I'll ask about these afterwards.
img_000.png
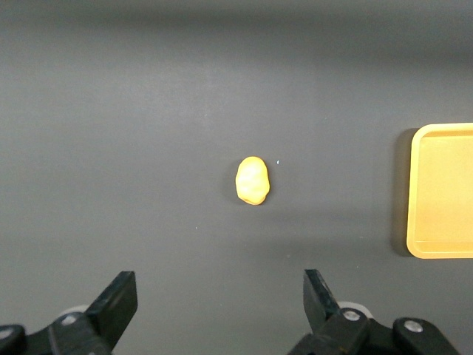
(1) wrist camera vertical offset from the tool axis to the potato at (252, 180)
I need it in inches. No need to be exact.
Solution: up by 1 inch
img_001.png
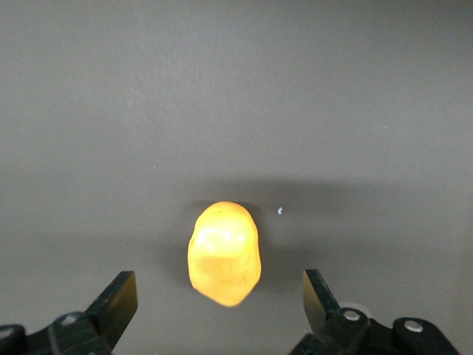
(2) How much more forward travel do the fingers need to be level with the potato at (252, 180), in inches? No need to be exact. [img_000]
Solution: 15 inches
